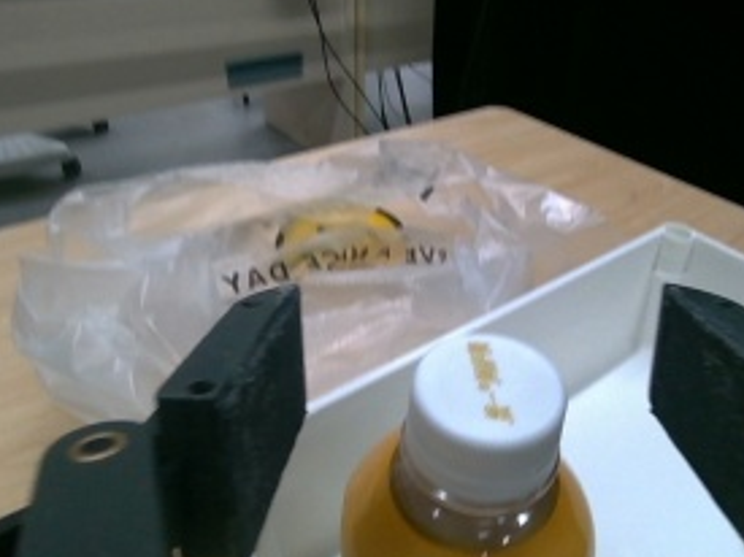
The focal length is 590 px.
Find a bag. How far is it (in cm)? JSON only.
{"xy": [401, 231], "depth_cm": 42.0}
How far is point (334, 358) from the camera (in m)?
0.228
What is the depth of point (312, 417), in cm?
21.7
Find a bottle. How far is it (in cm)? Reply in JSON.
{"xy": [466, 515], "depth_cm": 10.5}
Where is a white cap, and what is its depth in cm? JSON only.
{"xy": [469, 452], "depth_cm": 9.7}
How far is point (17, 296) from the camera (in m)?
0.255
